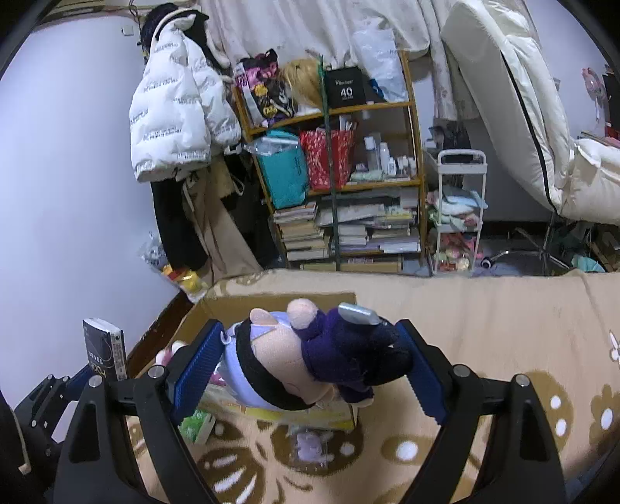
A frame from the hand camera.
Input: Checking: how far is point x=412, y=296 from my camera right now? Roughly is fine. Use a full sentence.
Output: The distance from the camera to point x=412, y=296 is 41 cm.
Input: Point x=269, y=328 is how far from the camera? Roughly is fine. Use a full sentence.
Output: Seen from the camera, point x=269, y=328 lies at a depth of 10 cm.
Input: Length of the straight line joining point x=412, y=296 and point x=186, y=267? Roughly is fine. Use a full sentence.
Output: Going straight from point x=412, y=296 to point x=186, y=267 covers 99 cm.
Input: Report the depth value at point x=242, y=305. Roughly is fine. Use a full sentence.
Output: The scene depth at point x=242, y=305 is 34 cm.
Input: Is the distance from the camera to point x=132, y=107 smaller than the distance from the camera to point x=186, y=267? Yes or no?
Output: Yes
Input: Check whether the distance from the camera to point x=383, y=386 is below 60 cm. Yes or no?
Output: Yes
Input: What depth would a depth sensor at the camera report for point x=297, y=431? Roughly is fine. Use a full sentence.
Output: The z-distance from the camera to point x=297, y=431 is 25 cm.
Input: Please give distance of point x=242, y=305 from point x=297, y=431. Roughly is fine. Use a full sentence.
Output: The straight-line distance between point x=242, y=305 and point x=297, y=431 is 20 cm.
